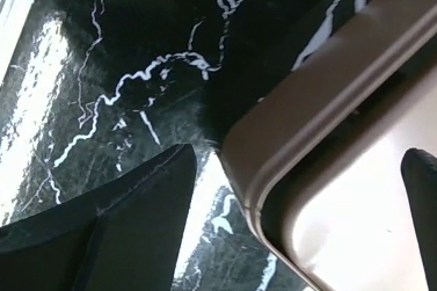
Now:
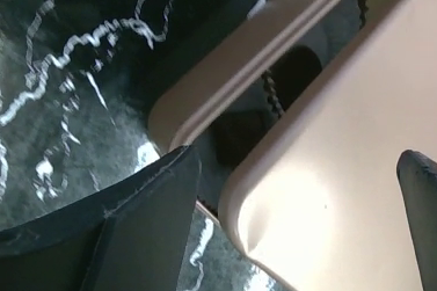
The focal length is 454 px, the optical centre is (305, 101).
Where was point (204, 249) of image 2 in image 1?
[266, 287]
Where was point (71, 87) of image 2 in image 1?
[123, 126]
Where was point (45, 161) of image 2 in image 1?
hidden
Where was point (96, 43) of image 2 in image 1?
[147, 78]
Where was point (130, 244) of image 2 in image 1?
on the gripper
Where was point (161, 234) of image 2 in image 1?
on the gripper
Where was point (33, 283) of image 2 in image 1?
on the gripper
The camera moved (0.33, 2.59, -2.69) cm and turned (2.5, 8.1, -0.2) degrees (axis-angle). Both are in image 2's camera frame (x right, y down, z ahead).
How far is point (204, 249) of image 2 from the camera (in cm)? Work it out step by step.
Same point in image 1: (266, 287)
Lens distortion: small
Without the rotation = (266, 287) rotated by (-2.5, -8.1, 0.2) degrees = (198, 315)
Disparity in y = 315 - 249 = 66 px
Pixels from centre = 315 - 101 = 214 px
Depth = (focal length × move down - pixels from centre × move ahead) / disparity = (454 × 2.59 - 214 × (-2.69)) / 66 = (1175.86 - (-575.66)) / 66 = 1751.52 / 66 = 26.5 cm
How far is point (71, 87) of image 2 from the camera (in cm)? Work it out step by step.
Same point in image 1: (123, 126)
Lens distortion: small
Without the rotation = (123, 126) rotated by (-2.5, -8.1, 0.2) degrees = (43, 148)
Disparity in y = 148 - 87 = 61 px
Pixels from centre = 148 - 101 = 47 px
Depth = (focal length × move down - pixels from centre × move ahead) / disparity = (454 × 2.59 - 47 × (-2.69)) / 61 = (1175.86 - (-126.43)) / 61 = 1302.29 / 61 = 21.3 cm
